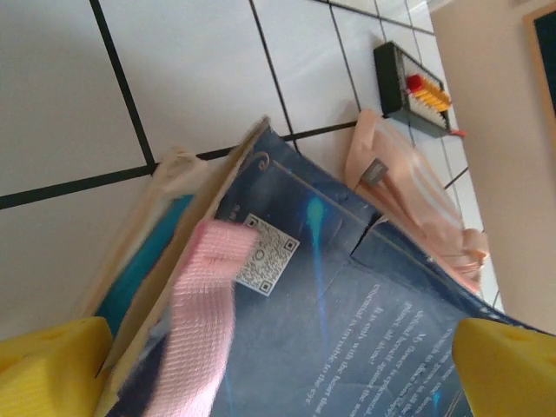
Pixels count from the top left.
Depth of the surface at [184, 43] from the viewer? Use a full sentence.
The range from the camera to the surface at [184, 43] is 16.5 cm.

Between the surface at [87, 133] and the surface at [166, 79], which is at greater depth? Use a full sentence.
Of the surface at [87, 133] and the surface at [166, 79], the camera is farther from the surface at [166, 79].

Between the surface at [184, 43] and the surface at [33, 273], what's the distance? Use a full sentence.
The vector from the surface at [184, 43] to the surface at [33, 273] has a length of 12.1 cm.

From the camera, how far is the surface at [524, 241]? Use a full sentence.
In camera coordinates, the surface at [524, 241] has a depth of 54.6 cm.

How far are the surface at [528, 349] and the surface at [87, 133] from each other? Use a full sentence.
distance from the surface at [528, 349] to the surface at [87, 133] is roughly 14.7 cm

Which is the closer of the two, the surface at [33, 273] or the surface at [528, 349]? Use a full sentence.
Between the surface at [33, 273] and the surface at [528, 349], the one more in the foreground is the surface at [528, 349].

